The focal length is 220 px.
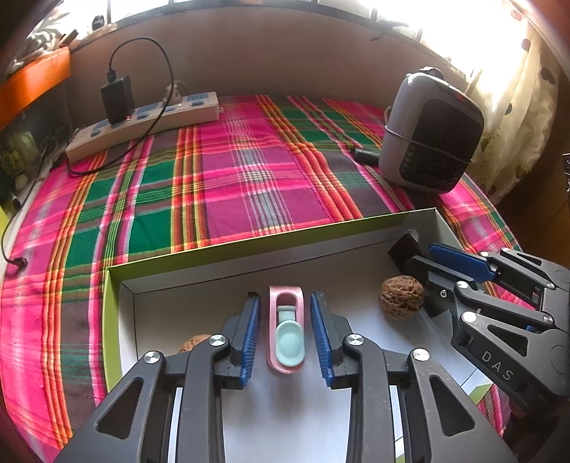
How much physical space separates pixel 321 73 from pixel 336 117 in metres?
0.15

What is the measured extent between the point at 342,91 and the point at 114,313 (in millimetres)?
536

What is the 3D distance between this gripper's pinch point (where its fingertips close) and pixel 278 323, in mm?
24

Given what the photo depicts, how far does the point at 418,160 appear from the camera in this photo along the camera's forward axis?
183 millimetres

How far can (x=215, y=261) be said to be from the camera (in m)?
0.12

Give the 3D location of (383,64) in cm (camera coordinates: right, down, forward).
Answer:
(22.9, -41.0, 34.5)

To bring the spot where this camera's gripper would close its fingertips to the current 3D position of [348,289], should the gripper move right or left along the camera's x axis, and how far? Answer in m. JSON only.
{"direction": "right", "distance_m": 0.043}

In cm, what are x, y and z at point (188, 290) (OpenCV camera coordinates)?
(-6.1, 3.0, 12.7)

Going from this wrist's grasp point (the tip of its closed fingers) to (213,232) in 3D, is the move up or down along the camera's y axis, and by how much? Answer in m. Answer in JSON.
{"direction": "up", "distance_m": 0.042}

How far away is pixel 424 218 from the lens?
0.16 m

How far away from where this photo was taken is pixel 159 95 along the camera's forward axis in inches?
12.04

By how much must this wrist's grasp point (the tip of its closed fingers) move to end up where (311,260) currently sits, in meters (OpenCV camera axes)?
(0.018, -0.022, 0.019)

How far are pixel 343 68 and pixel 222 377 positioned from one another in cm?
53.0

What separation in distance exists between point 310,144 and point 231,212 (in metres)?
0.14

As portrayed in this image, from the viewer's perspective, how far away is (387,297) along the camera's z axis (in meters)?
0.12

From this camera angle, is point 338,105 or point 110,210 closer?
point 110,210

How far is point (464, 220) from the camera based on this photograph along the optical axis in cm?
21.4

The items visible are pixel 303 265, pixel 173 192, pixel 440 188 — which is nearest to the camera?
pixel 303 265

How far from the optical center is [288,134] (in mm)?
259

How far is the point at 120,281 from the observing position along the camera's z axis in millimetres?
102

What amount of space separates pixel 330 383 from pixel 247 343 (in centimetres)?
3.6

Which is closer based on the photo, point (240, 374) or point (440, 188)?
point (240, 374)

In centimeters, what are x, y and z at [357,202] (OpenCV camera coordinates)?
(6.8, -3.8, 19.6)

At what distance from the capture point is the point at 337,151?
0.25 metres

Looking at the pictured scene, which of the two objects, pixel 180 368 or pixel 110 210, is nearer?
pixel 180 368

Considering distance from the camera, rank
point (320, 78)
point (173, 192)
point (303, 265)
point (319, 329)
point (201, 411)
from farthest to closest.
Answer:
point (320, 78) → point (173, 192) → point (303, 265) → point (319, 329) → point (201, 411)

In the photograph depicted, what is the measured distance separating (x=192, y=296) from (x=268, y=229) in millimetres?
73
